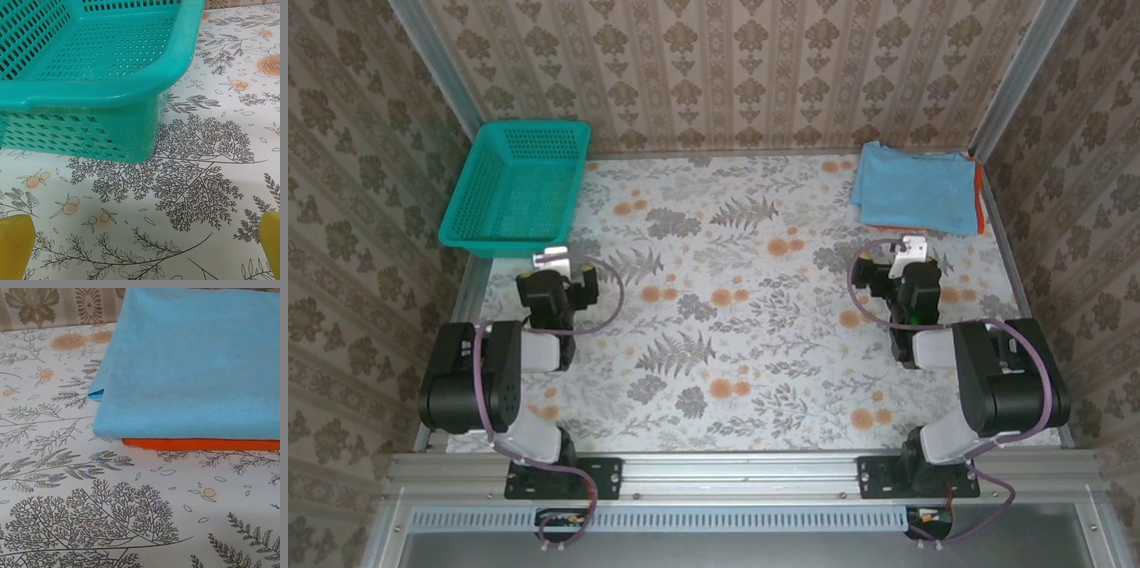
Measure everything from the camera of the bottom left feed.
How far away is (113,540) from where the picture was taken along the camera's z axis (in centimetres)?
19.1

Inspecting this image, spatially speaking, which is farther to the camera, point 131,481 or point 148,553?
point 131,481

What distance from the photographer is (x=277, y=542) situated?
0.19m

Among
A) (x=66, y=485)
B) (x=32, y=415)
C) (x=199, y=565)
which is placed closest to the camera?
(x=199, y=565)

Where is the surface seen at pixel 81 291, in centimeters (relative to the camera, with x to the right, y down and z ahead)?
(-7.5, -17.2, 41.7)

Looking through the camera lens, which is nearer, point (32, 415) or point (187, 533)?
point (187, 533)

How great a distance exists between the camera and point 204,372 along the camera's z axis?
247 millimetres

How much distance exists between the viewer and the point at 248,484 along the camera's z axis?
218 millimetres

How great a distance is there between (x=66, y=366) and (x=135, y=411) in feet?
0.48

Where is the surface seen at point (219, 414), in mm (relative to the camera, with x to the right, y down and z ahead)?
(51, -9, 212)

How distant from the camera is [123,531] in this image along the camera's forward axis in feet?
0.64

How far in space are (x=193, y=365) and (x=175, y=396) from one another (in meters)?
0.04

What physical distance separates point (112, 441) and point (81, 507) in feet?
0.20

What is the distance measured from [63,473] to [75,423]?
0.177ft

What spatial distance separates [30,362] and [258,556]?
28.6 centimetres

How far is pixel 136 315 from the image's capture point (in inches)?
12.24

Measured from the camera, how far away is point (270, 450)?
0.780ft

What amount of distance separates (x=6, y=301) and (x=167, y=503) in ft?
1.15

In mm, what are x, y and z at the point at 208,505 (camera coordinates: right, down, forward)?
(44, 50, 207)

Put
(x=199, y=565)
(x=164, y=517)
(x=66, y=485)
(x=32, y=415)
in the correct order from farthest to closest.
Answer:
(x=32, y=415)
(x=66, y=485)
(x=164, y=517)
(x=199, y=565)

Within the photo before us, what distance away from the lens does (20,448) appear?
25.1cm

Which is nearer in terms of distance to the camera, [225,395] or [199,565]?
[199,565]

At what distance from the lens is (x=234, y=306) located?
30.4cm
